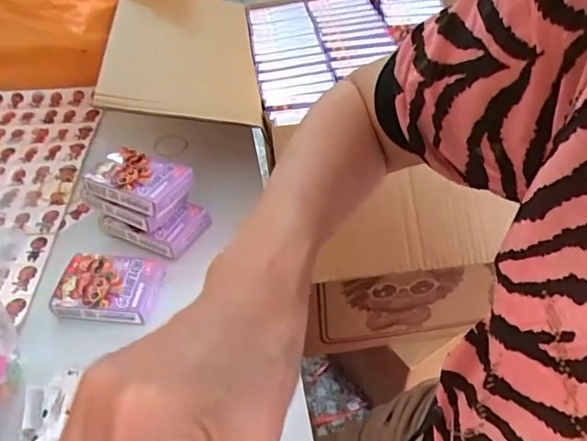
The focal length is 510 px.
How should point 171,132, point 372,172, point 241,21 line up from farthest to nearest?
point 241,21, point 171,132, point 372,172

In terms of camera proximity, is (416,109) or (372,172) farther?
(372,172)

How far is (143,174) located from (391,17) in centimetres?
47.1

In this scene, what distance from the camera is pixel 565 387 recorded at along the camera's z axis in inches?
8.97

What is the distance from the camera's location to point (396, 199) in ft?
1.483

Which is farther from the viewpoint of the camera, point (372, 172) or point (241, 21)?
point (241, 21)

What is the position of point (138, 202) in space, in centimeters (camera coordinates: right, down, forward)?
(-15.3, -1.8, 50.5)

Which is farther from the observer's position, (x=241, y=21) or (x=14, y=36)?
(x=241, y=21)

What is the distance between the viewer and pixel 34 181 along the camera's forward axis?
62.7 centimetres

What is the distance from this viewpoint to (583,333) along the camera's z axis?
0.220 meters

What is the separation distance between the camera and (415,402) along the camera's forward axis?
1.665 feet

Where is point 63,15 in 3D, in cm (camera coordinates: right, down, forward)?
(-27.4, -24.5, 61.2)

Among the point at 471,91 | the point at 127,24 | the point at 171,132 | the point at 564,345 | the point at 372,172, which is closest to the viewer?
the point at 564,345

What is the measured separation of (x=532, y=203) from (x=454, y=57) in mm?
89

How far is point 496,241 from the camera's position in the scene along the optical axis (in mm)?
515

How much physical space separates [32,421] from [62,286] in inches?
5.15

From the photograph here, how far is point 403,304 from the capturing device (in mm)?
826

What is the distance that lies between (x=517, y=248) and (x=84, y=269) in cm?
40.7

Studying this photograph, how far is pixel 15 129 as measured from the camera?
69.9 centimetres

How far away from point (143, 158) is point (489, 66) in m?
0.392

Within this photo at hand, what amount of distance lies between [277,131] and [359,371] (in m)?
0.683

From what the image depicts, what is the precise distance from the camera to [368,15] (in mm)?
791

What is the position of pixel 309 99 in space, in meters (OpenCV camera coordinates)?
(0.019, -0.145, 0.616)
